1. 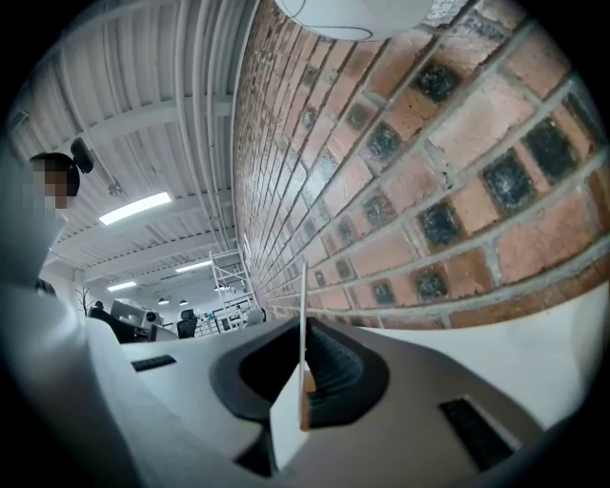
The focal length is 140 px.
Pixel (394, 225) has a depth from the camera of 16.9cm.
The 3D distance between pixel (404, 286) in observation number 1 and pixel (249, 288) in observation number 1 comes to 284.2cm.
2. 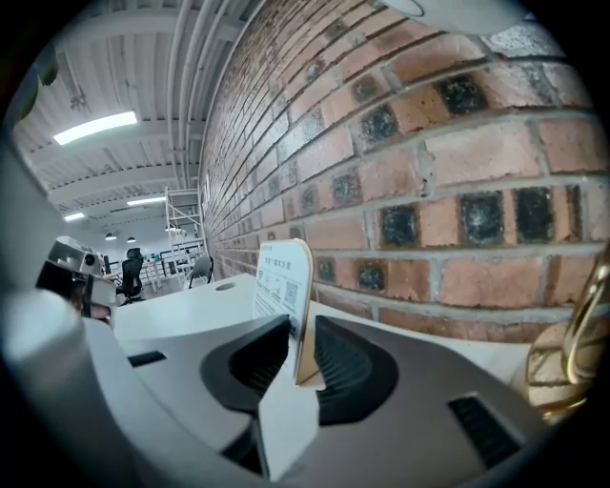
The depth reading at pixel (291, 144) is 24.4cm.
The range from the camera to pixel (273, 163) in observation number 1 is 44.8cm.
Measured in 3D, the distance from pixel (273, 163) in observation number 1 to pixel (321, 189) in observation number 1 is 26.9cm.
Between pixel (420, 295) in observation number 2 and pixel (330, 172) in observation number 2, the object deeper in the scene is pixel (330, 172) in observation number 2.
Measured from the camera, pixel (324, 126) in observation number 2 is 18.2cm away.
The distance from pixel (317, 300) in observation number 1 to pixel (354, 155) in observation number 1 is 37.7cm.
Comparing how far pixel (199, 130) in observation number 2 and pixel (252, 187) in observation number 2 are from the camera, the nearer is pixel (252, 187) in observation number 2.
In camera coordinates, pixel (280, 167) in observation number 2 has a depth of 28.2cm.
